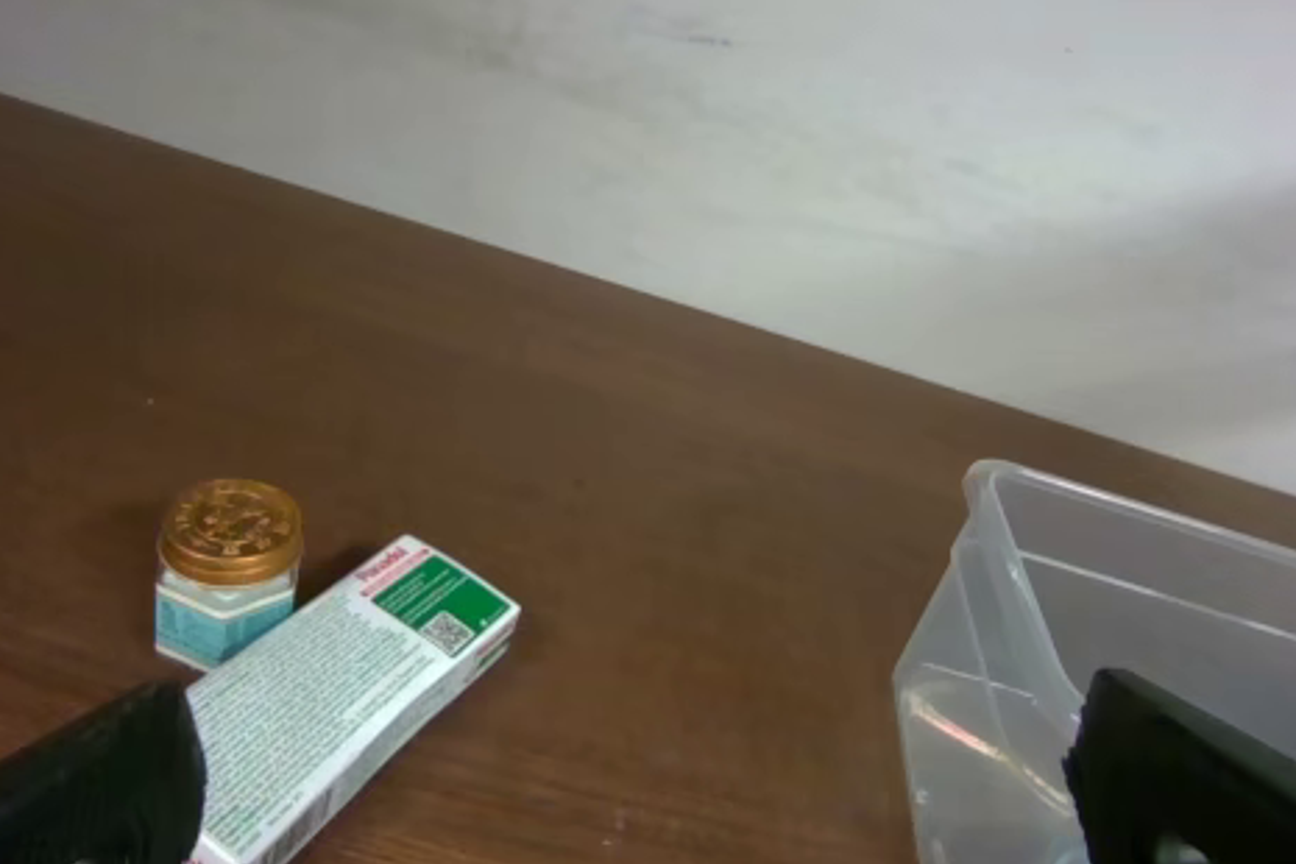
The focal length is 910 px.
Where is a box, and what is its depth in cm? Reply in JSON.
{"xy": [313, 706], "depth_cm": 24.8}
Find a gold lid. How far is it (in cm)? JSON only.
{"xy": [232, 528], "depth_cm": 26.5}
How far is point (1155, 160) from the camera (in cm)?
56.4
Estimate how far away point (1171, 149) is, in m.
0.561
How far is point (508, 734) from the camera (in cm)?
29.3
